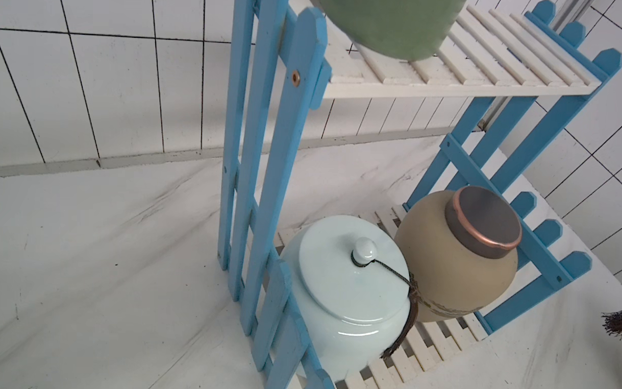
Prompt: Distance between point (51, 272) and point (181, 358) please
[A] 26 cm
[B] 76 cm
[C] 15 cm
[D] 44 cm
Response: C

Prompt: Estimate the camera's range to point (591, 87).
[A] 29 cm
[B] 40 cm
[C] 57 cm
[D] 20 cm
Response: A

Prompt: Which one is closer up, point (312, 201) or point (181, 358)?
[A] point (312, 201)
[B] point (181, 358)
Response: B

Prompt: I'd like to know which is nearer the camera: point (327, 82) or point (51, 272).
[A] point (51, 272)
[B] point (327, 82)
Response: B

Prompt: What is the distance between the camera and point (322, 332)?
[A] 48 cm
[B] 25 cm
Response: B

